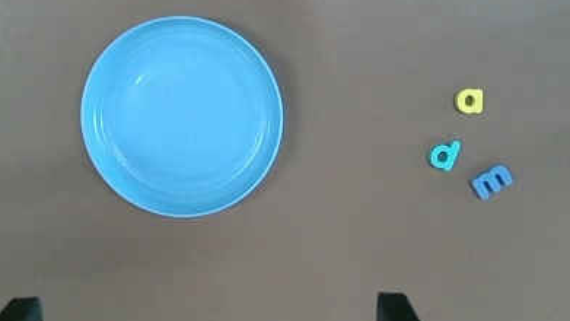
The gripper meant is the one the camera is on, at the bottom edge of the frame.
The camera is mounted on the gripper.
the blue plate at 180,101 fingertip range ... 413 mm
